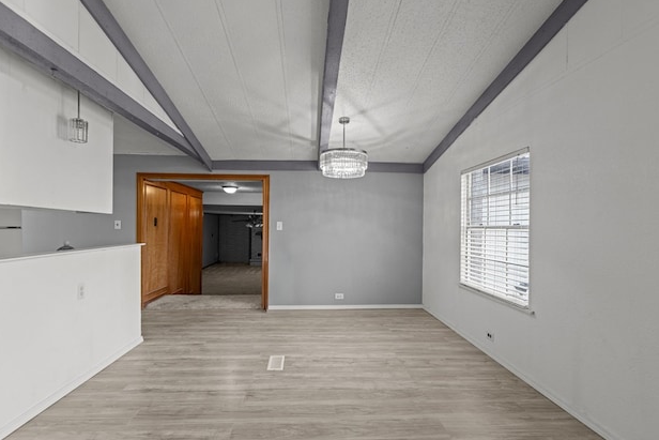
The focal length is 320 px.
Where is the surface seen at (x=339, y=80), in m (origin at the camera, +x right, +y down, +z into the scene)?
(0.10, -1.34, 3.12)

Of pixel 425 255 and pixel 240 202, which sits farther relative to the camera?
pixel 240 202

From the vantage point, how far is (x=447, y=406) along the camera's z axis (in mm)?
2346

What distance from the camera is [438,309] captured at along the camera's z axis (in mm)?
4625

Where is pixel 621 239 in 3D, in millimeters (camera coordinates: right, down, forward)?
(1760, 117, 1953)

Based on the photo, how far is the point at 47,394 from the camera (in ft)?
7.54

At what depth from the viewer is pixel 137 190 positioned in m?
4.97

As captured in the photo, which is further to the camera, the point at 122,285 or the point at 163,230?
the point at 163,230

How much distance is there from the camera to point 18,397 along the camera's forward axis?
208 cm

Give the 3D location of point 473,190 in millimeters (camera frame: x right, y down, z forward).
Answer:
(1716, -356, 3859)

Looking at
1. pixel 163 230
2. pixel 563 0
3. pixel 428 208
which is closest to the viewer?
pixel 563 0

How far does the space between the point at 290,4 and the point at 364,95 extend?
126 centimetres

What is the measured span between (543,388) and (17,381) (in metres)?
3.75

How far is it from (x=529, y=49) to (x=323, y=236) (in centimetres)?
343

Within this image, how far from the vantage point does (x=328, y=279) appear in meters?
5.13

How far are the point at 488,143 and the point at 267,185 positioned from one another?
3.15 meters

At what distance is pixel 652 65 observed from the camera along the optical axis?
1799mm

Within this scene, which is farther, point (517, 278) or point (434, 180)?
point (434, 180)

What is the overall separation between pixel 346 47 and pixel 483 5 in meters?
1.03

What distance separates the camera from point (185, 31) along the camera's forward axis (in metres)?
2.51

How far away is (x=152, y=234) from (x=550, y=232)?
224 inches

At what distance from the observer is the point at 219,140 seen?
14.4 ft

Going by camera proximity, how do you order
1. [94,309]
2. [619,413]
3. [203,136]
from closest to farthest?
[619,413], [94,309], [203,136]
